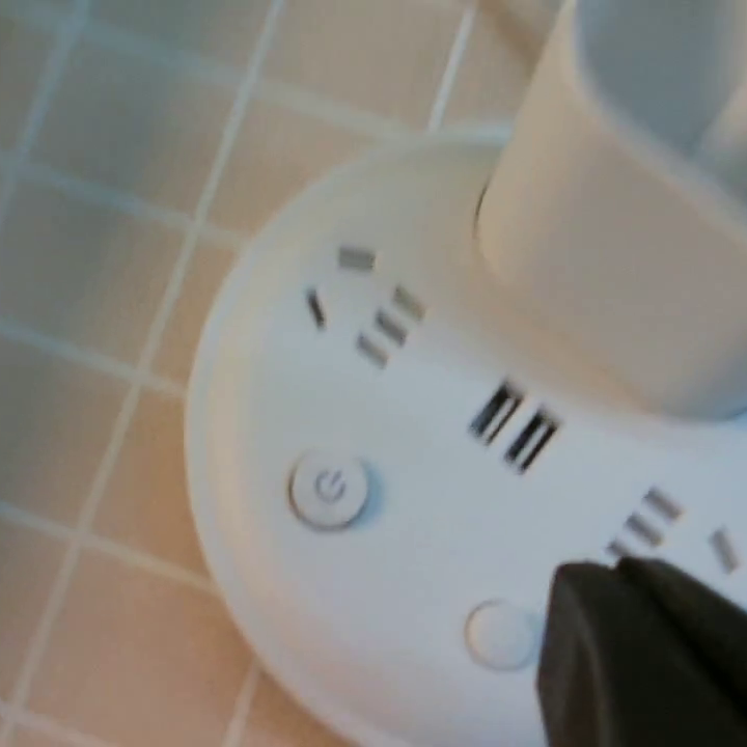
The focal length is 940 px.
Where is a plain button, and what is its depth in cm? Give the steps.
Position in the image: (500, 632)
Edge pixels: (486, 666), (516, 607)
Size in pixels = √((516 − 486)² + (666 − 607)²) = 66 px
Real size ≈ 1.2 cm
Depth = focal length × real size ÷ size in pixels = 940 × 1.2 ÷ 66 = 17.1 cm
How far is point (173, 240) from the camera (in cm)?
22.8
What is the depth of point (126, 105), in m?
0.236
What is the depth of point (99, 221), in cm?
22.9
